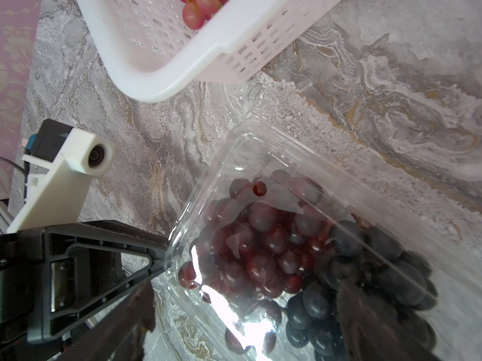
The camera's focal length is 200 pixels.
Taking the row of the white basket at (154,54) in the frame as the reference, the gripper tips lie below it.
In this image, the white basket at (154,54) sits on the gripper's left.
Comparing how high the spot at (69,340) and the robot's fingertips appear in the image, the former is lower.
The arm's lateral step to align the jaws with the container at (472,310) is 152 mm right.
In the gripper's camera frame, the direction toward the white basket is up.
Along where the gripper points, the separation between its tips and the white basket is 86 mm.
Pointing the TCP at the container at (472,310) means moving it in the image down.
